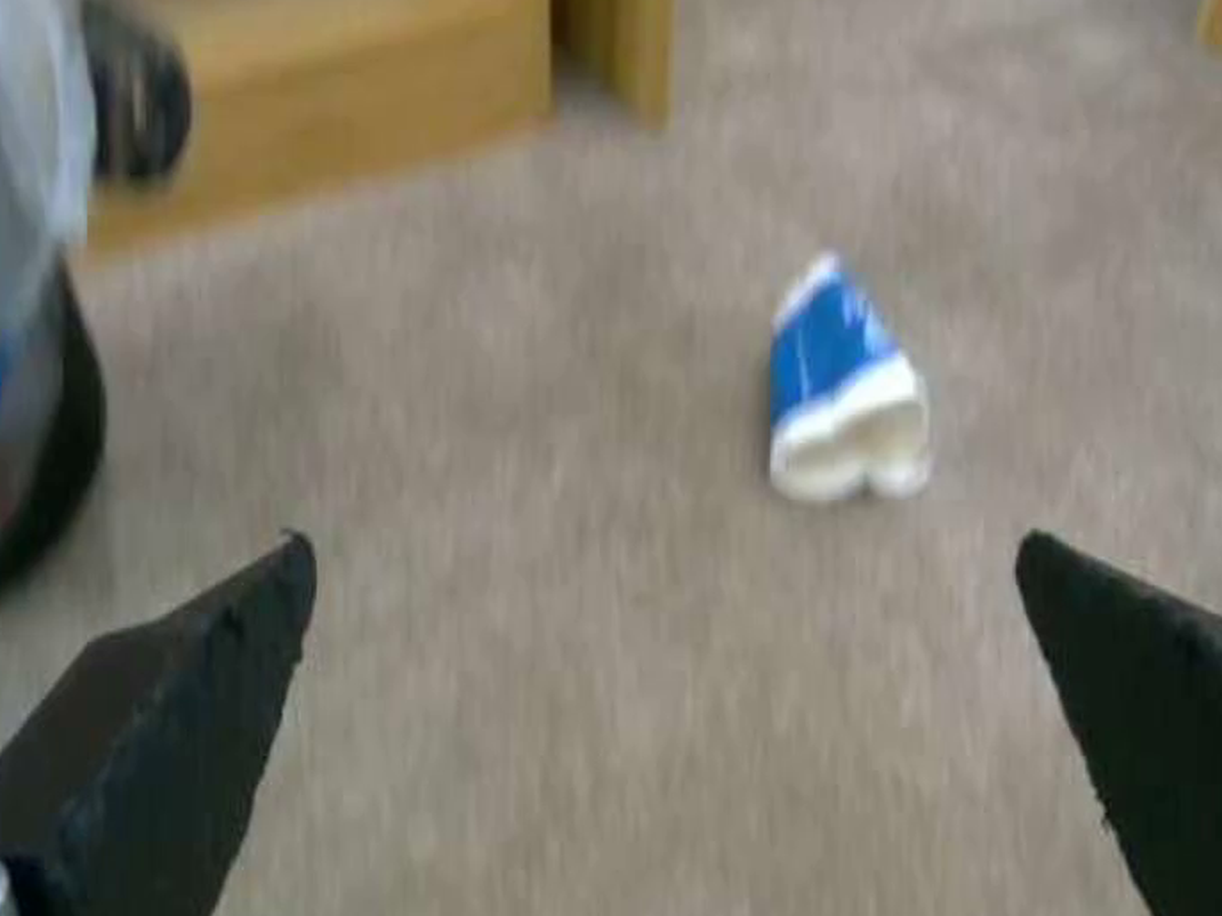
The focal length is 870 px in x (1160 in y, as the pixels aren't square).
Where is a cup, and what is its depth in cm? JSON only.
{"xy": [838, 385], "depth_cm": 52.4}
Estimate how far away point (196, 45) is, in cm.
68.7
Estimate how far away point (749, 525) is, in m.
0.56
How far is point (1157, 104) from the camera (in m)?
0.94
